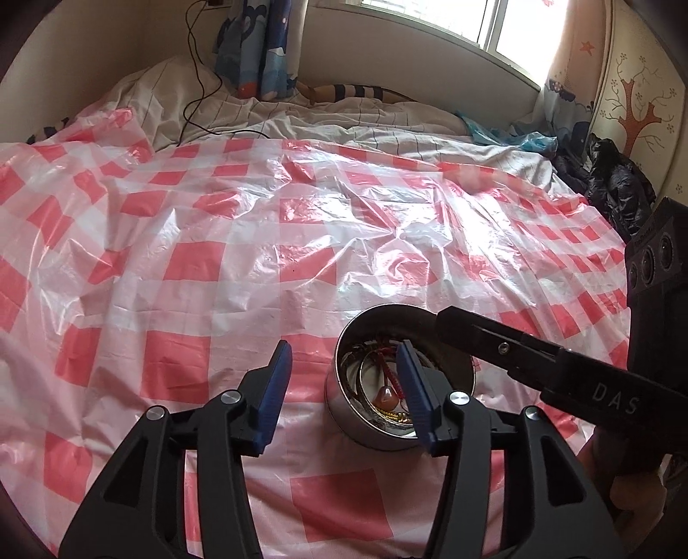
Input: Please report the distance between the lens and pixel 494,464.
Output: Roughly 143 millimetres.
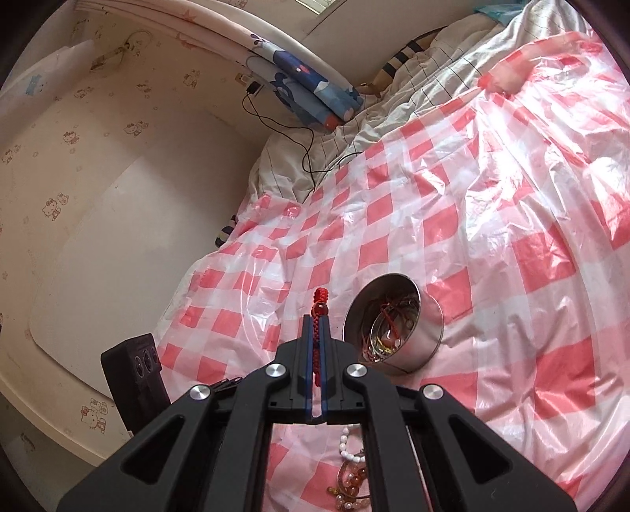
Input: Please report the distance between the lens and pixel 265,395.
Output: Roughly 65 millimetres.
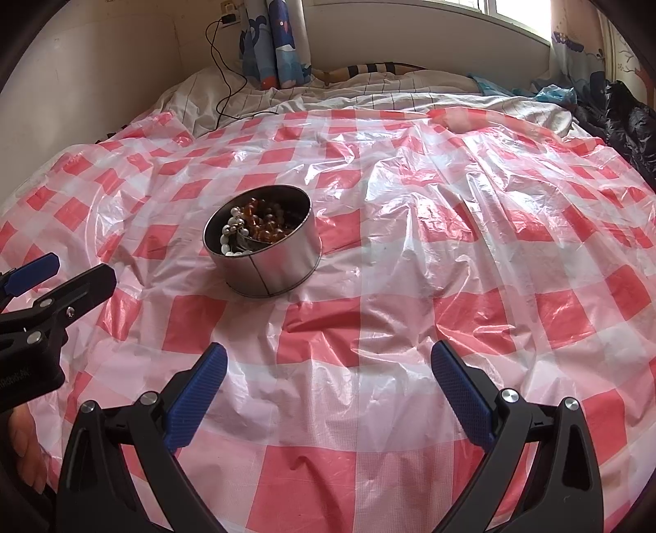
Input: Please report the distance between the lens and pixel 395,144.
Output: Roughly 361 millimetres.
